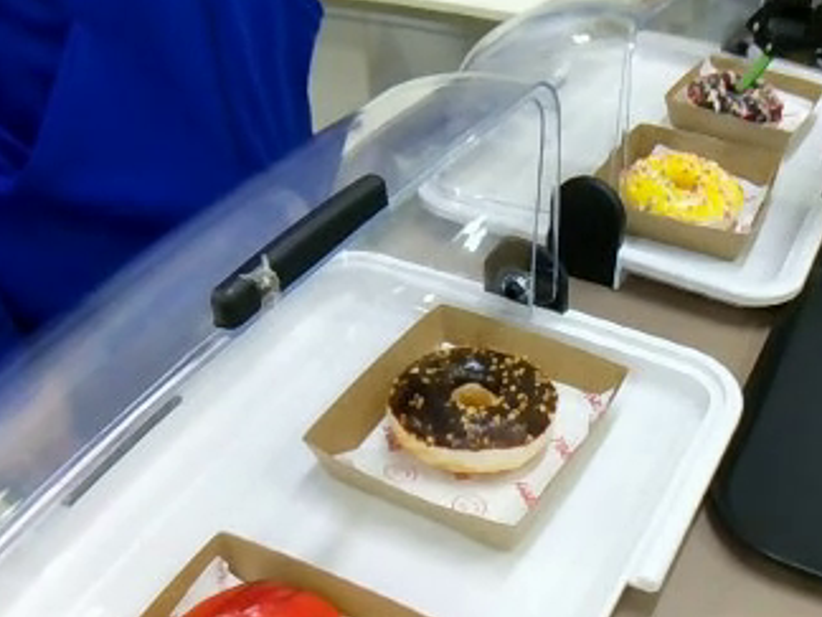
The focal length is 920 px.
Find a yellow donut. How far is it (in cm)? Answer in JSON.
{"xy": [683, 186], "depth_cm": 68.4}
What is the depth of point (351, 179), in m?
0.363
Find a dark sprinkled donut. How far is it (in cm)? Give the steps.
Location: (470, 399)
Edges: (389, 398), (556, 398)
Size in the image = 556 − 389 = 167 px
Physical size ≈ 9.2 cm
Depth = focal length × physical size ÷ size in the image = 920 × 9.2 ÷ 167 = 50.7 cm
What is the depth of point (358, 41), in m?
1.438
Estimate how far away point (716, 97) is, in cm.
80.9
